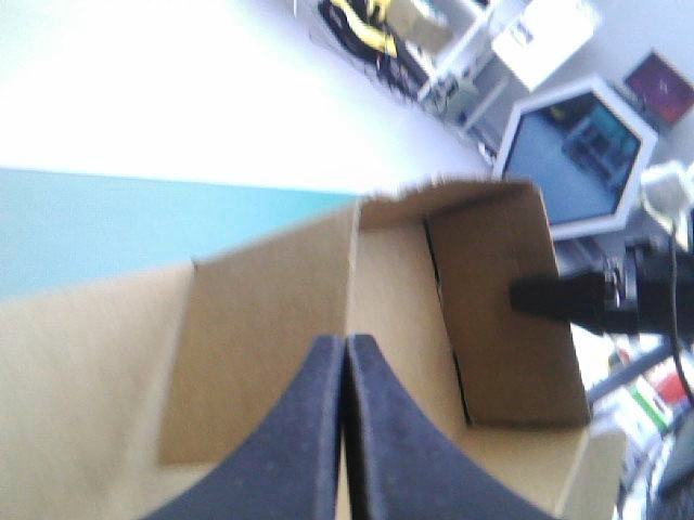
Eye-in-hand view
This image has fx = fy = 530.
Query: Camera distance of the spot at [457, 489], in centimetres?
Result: 6.4 cm
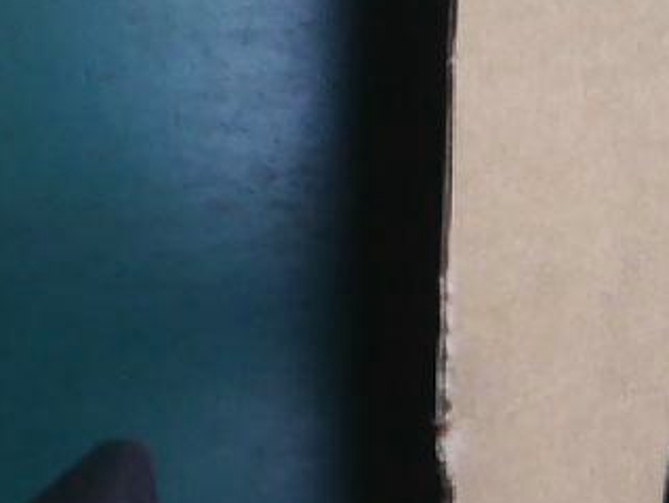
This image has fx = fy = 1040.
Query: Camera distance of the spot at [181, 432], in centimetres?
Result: 21.6 cm
